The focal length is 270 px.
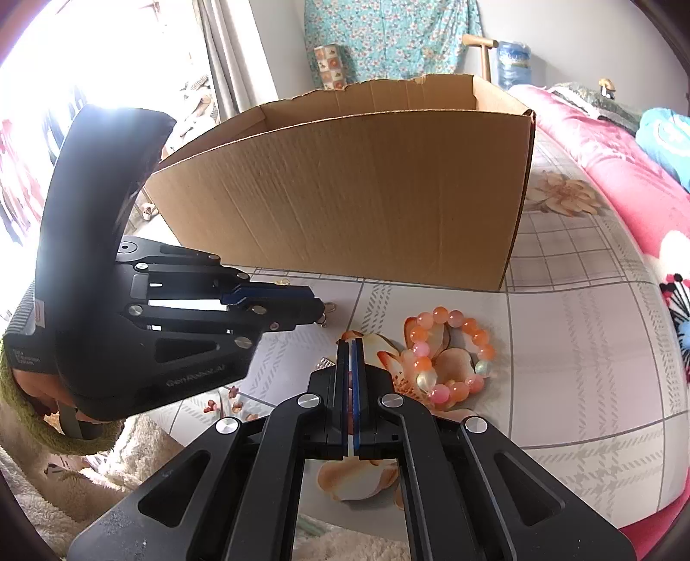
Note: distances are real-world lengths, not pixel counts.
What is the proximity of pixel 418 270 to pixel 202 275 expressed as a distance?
0.429 feet

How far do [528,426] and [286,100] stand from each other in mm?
410

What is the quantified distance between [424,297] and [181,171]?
192mm

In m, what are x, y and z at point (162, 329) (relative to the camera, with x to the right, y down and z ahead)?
(-0.078, 0.019, 0.087)

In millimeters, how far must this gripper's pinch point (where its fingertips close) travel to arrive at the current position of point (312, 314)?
41

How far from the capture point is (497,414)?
10.5 cm

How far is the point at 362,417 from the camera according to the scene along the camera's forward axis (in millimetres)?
74

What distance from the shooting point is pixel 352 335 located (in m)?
0.157

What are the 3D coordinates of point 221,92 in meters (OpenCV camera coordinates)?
(-0.898, -1.315, 1.289)

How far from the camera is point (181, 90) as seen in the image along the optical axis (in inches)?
56.94

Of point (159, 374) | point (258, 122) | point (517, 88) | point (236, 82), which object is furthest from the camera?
point (236, 82)

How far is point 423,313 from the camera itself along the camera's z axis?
14.8cm

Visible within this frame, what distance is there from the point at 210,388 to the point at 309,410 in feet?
0.140

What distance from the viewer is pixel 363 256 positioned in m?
0.167

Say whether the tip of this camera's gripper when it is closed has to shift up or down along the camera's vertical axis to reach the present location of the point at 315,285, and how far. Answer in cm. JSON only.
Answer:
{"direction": "up", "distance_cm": 3.6}

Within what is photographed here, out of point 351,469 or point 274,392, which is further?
point 274,392

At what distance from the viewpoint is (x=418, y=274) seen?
0.164 m

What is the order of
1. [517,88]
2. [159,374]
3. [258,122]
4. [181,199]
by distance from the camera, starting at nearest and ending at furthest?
[159,374], [181,199], [258,122], [517,88]

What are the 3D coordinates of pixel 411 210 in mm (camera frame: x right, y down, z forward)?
(30, -37, 128)

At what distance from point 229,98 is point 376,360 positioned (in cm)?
198.0

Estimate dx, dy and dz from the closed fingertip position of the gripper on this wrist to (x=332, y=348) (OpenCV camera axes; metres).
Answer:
(-0.013, 0.002, 0.025)

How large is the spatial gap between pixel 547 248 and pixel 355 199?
0.489 ft

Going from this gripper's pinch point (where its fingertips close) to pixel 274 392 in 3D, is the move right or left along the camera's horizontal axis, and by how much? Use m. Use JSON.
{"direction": "left", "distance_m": 0.047}

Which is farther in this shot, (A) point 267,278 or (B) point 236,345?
(A) point 267,278

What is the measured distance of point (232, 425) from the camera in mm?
64

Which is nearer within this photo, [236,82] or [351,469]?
[351,469]

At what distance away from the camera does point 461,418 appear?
0.109 metres
